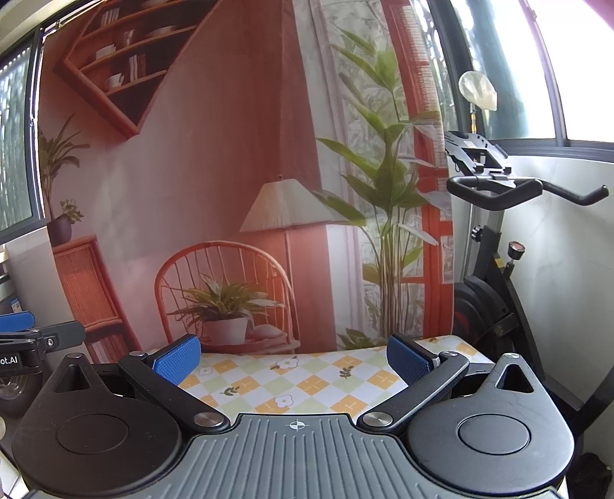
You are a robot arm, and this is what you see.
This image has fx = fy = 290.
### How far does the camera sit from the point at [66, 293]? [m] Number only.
0.739

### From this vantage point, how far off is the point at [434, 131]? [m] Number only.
0.692

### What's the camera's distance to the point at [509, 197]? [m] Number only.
0.418

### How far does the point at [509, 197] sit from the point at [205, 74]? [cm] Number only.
77.1

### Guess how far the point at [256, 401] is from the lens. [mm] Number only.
591

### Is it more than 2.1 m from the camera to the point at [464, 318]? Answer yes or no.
no

